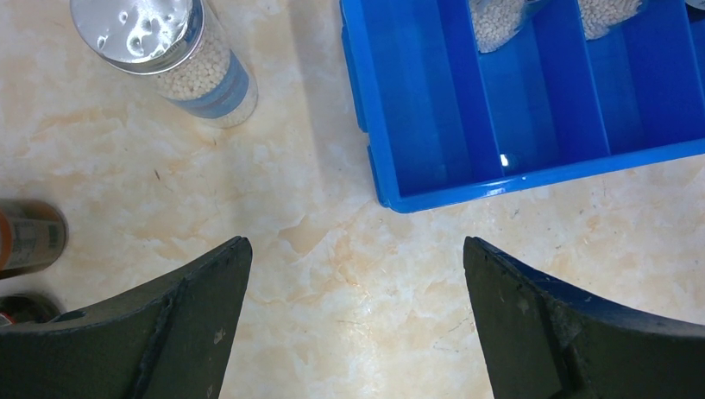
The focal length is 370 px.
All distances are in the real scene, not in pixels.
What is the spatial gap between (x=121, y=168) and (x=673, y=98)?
0.464 m

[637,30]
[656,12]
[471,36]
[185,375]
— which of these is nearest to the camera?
[185,375]

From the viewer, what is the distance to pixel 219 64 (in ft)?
0.732

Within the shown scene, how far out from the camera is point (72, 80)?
1.040ft

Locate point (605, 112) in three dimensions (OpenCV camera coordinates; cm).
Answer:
(23.0, -7.9, 33.3)

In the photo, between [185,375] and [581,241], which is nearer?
[185,375]

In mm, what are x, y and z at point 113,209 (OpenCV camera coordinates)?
(-204, 8, 317)

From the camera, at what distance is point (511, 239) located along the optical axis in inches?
13.06

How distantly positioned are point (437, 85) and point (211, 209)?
0.735 feet

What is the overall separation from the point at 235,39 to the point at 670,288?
453 millimetres

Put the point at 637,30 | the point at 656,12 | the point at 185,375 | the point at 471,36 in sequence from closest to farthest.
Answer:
the point at 185,375 < the point at 471,36 < the point at 656,12 < the point at 637,30

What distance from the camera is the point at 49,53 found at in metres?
0.317

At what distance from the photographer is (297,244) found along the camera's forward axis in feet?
1.061

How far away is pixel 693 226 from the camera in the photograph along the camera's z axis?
339mm

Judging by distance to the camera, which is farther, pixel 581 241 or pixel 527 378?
pixel 581 241

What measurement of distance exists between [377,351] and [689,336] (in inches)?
11.72

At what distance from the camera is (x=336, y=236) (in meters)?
0.325

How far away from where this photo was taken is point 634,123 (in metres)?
0.333

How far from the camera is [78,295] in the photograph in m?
0.314

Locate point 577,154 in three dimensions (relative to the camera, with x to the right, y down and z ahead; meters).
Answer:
(0.187, -0.038, 0.305)

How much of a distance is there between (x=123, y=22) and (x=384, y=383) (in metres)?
0.316

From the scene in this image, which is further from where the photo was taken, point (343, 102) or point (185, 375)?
point (343, 102)

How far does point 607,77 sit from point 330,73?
0.253 m
